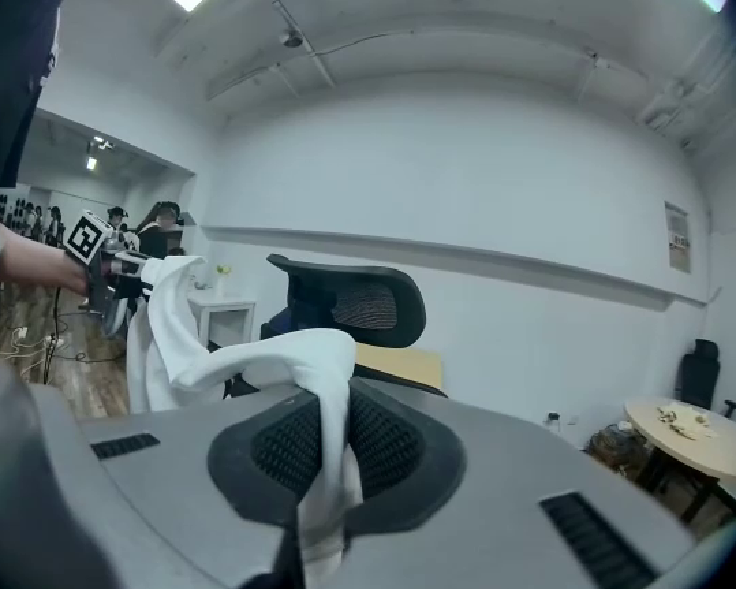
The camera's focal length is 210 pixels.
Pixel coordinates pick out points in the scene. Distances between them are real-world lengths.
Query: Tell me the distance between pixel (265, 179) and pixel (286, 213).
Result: approximately 0.53 metres
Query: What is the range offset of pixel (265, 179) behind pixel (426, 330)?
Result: approximately 0.24 metres
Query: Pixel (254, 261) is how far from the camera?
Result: approximately 1.96 metres
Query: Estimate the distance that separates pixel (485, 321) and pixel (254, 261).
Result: approximately 2.17 metres
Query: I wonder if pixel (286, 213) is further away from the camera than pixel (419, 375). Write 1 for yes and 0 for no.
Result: 1
